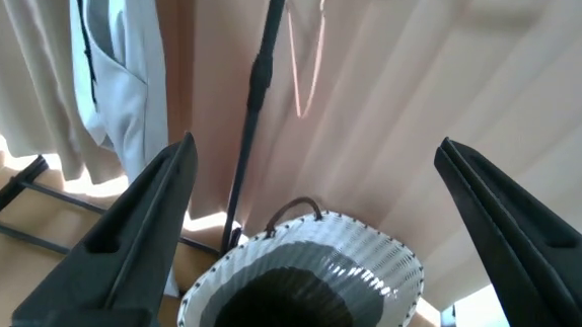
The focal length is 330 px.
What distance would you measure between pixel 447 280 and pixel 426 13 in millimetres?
868

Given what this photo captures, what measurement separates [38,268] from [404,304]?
99.9 centimetres

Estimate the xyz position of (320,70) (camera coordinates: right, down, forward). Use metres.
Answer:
(0.066, -0.204, 0.715)

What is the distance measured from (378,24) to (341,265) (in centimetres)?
65.1

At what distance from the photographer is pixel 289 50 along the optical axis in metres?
0.687

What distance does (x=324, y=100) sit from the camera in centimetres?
77.8

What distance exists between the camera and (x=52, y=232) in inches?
39.73

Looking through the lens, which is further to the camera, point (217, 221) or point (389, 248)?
point (217, 221)

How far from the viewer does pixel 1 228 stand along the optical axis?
3.175 ft

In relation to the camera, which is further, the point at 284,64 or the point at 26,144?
the point at 26,144

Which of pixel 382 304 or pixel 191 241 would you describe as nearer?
pixel 382 304

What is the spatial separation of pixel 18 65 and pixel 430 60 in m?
1.030

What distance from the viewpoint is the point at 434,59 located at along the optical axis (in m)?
0.653

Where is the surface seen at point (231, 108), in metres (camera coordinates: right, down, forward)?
(-0.145, -0.134, 0.804)

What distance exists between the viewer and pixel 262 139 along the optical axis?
0.905m

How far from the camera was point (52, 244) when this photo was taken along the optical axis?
97.9 cm

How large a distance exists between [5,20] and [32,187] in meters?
0.550

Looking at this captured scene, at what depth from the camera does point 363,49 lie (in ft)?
2.182

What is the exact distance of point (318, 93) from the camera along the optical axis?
76.5cm

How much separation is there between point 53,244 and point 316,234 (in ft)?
2.601

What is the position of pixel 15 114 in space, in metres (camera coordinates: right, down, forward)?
(-0.877, -0.155, 1.041)
